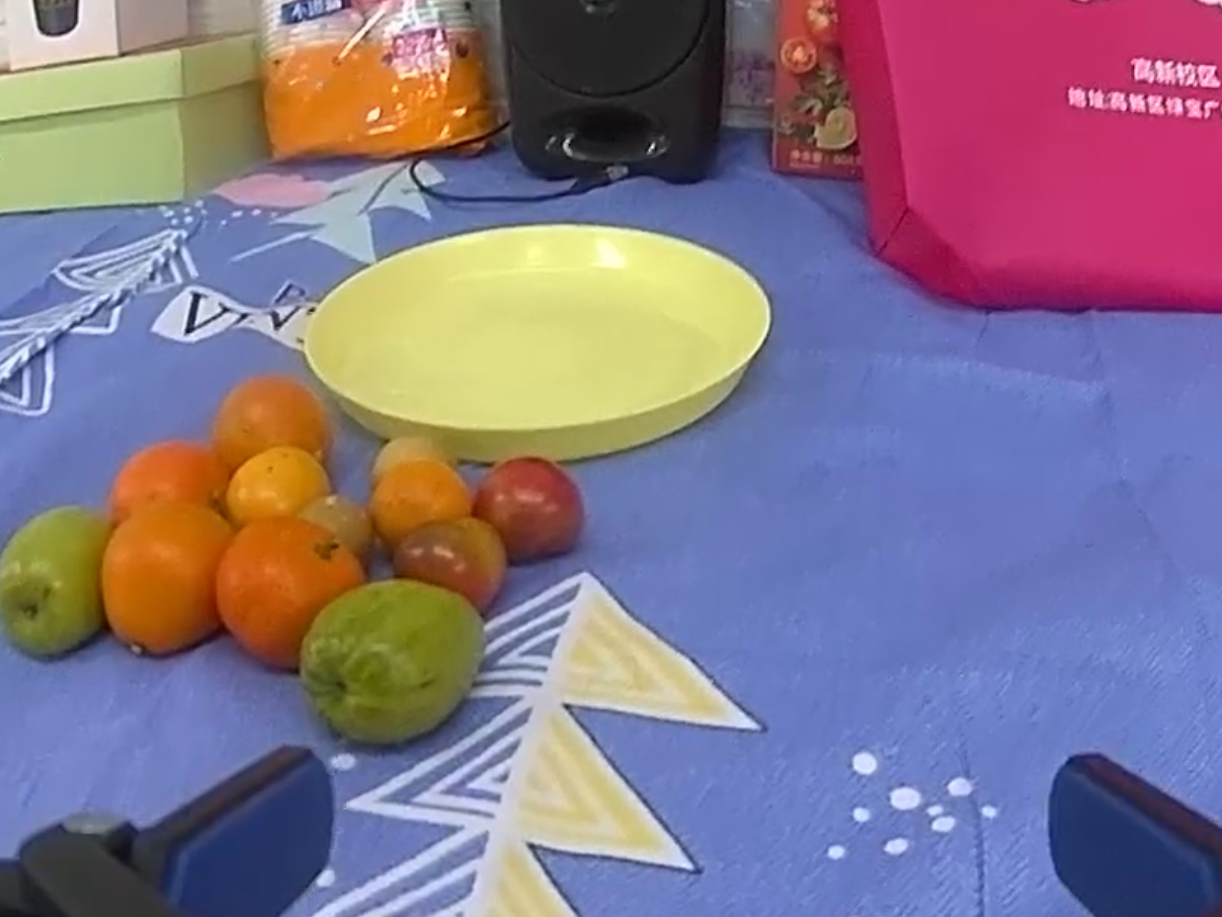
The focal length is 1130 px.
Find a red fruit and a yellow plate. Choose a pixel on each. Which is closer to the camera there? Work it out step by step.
Red fruit: pixel (534, 501), depth ≈ 34.2 cm
Yellow plate: pixel (560, 344), depth ≈ 48.1 cm
Depths: 34.2 < 48.1
Answer: red fruit
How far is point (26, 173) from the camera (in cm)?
65.4
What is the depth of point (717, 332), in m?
0.486
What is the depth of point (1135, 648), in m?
0.302
